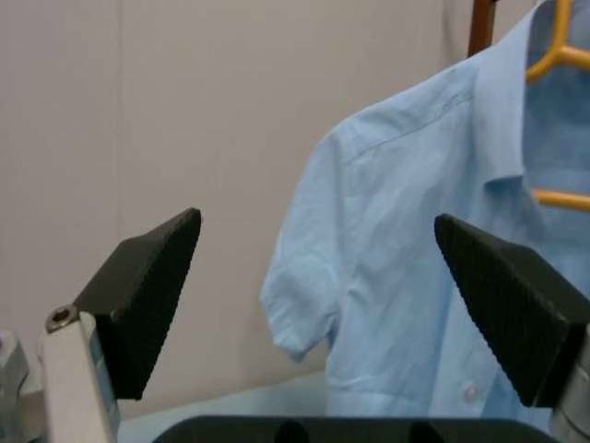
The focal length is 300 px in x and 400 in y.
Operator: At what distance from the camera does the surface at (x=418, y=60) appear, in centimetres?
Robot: The surface at (x=418, y=60) sits about 78.9 centimetres away.
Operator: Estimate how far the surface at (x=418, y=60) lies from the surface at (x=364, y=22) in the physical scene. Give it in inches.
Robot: That's roughly 7.3 inches.
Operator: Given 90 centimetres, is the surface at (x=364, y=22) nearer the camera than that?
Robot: yes
